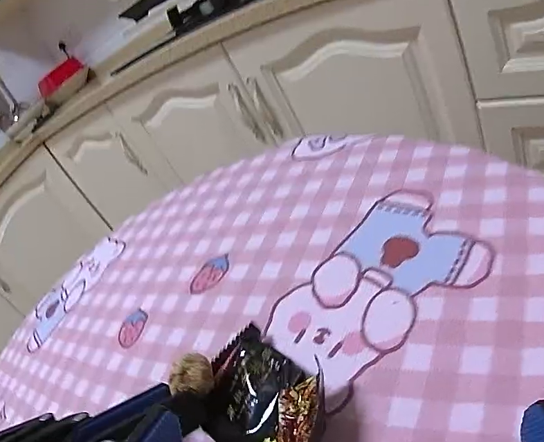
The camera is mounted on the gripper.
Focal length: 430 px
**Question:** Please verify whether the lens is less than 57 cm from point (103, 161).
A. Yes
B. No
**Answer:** B.

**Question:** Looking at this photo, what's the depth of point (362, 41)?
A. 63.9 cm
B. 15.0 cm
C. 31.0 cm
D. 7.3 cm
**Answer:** A.

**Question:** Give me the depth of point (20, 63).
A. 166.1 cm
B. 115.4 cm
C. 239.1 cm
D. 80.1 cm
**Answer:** A.

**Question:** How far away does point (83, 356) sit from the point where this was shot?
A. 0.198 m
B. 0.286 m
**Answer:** B.

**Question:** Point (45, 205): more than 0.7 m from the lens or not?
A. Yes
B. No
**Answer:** A.

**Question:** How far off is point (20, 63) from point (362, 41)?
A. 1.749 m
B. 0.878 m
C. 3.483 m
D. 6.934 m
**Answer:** A.

